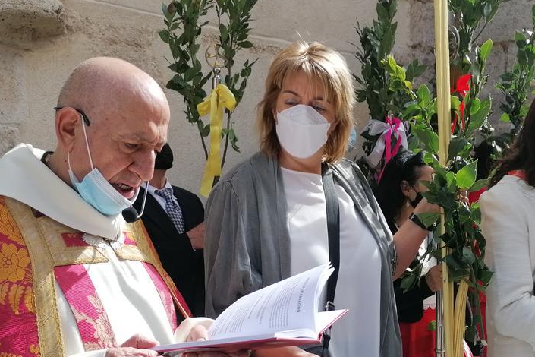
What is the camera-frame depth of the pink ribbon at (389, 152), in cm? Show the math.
Edges: (389, 117), (380, 178)
True span parallel to the image plane ≈ 30.1 cm
Apparent span = √((389 − 380)² + (178 − 117)²) = 62 px
Focal length ≈ 710 px
Depth = focal length × true span ÷ apparent span = 710 × 30.1 ÷ 62 = 344.7 cm
